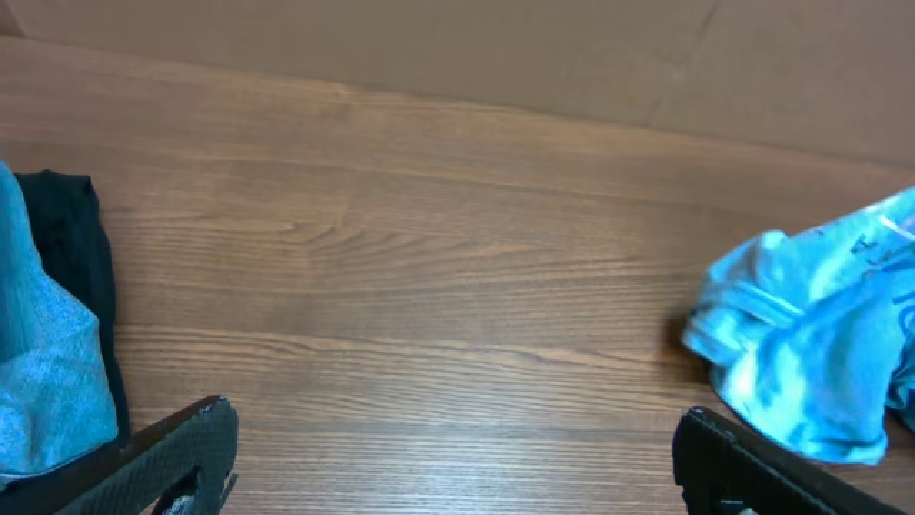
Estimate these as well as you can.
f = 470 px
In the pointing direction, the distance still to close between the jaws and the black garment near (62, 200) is 0.27 m.
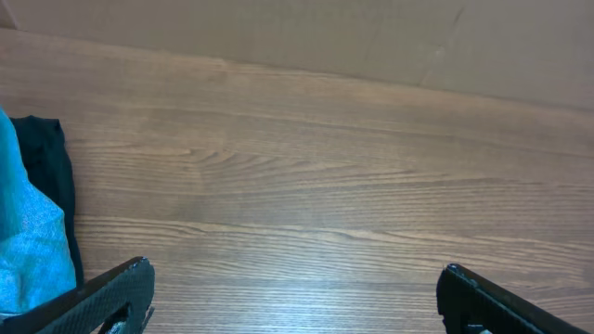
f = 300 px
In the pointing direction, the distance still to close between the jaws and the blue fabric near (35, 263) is 0.11 m.
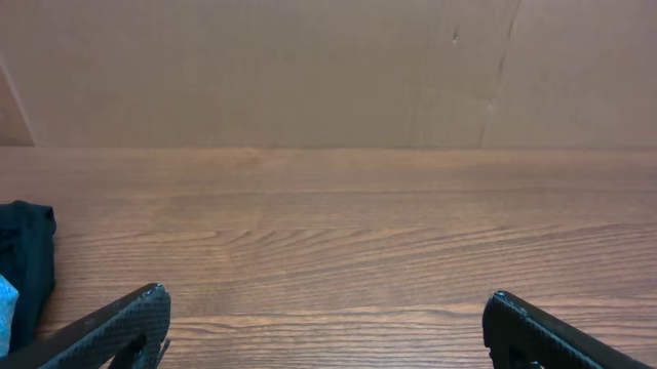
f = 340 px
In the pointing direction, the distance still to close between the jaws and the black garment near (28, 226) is 0.18 m.
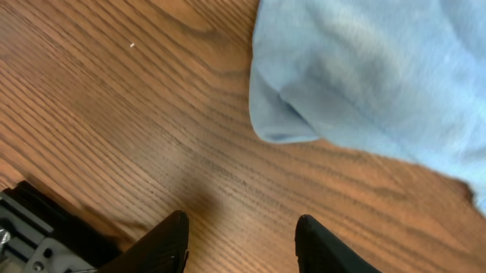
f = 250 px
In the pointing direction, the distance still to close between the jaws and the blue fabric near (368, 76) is 0.09 m.
